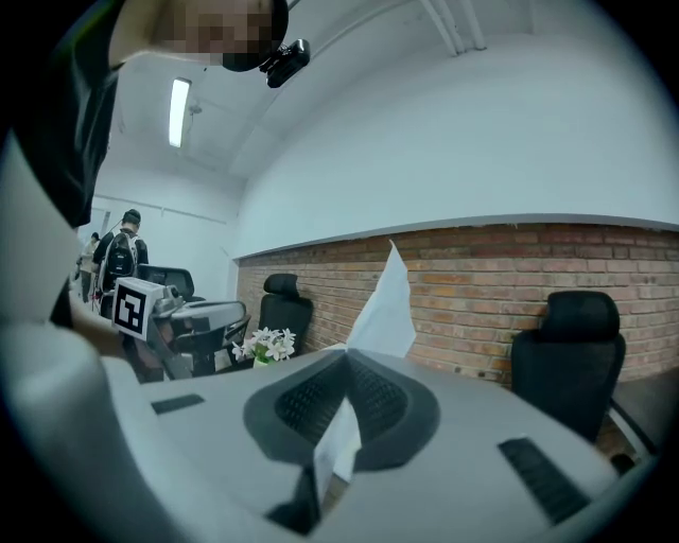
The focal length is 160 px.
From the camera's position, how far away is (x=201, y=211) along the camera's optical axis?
7.898 feet

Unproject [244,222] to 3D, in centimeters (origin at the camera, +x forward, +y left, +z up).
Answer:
(247.8, 176.3, 81.6)

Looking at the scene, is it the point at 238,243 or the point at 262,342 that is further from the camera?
the point at 238,243

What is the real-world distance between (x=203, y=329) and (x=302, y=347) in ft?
4.05

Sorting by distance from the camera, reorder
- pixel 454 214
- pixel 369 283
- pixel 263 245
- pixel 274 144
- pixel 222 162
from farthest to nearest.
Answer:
pixel 222 162 > pixel 274 144 > pixel 263 245 > pixel 369 283 > pixel 454 214

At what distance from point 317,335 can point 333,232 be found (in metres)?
0.77

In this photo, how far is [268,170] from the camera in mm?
2104

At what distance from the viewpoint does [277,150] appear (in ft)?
6.72

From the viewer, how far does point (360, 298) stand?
0.95 m

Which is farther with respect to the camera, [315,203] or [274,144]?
[274,144]

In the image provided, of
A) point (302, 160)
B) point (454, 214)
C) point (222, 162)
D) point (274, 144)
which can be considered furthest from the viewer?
point (222, 162)

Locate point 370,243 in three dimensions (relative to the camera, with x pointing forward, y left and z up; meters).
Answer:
(0.957, -0.158, 0.153)

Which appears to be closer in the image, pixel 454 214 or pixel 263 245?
pixel 454 214

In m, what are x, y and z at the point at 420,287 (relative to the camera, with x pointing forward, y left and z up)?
(0.734, -0.370, -0.095)

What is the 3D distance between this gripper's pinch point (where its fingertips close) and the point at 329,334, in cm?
105.6

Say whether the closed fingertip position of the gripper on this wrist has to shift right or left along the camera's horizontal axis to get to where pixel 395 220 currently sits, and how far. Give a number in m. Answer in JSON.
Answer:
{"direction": "right", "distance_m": 0.244}

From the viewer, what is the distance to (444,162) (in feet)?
1.89

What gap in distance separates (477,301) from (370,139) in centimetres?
111.0

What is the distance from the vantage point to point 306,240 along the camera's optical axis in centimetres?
115.2

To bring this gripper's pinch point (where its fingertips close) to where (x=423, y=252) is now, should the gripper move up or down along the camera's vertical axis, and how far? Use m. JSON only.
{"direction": "up", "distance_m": 0.130}

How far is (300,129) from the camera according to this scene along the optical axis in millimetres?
1630

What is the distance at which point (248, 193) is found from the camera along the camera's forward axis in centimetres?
266.6

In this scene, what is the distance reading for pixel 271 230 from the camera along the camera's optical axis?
1.61m

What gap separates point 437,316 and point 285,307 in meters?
1.10

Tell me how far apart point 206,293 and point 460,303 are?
3.65 metres

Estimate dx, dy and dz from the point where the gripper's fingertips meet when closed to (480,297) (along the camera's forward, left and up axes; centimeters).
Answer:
(44.8, -58.3, -7.1)

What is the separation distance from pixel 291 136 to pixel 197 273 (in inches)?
111.86
